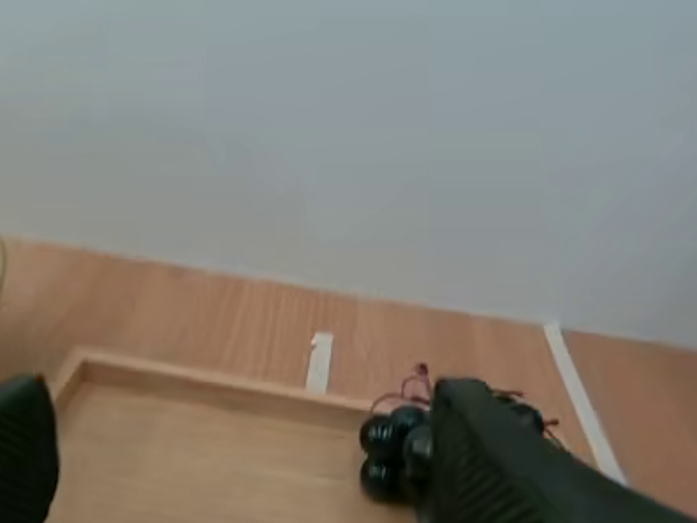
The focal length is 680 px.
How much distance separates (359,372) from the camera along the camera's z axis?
423 millimetres

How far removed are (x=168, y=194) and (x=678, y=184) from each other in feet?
1.14

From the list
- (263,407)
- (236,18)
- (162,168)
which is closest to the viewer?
(263,407)

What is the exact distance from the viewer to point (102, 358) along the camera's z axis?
356mm

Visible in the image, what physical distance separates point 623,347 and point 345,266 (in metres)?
0.21

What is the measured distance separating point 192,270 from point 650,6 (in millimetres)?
348

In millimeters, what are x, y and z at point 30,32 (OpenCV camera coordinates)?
(-208, -150, 428)

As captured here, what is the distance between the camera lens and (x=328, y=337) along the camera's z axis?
450 mm

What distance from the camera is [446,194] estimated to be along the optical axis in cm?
46.9

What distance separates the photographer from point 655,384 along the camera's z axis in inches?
18.28

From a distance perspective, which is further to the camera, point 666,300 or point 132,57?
point 666,300

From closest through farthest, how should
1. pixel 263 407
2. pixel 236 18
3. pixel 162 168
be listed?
pixel 263 407 < pixel 236 18 < pixel 162 168

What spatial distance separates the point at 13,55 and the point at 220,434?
289 mm

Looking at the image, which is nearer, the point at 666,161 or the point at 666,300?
the point at 666,161

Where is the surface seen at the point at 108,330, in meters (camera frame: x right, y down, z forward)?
(-0.148, 0.042, 0.418)

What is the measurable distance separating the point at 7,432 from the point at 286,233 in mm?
392

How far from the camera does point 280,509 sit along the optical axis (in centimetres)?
30.8

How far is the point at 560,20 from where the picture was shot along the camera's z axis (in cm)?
41.1

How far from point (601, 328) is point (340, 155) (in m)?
0.23

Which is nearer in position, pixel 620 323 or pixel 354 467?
pixel 354 467

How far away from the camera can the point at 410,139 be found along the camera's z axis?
0.45 metres

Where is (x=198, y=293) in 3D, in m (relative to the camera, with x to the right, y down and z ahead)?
(-0.105, 0.022, 0.472)

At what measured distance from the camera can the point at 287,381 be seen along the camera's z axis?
404mm
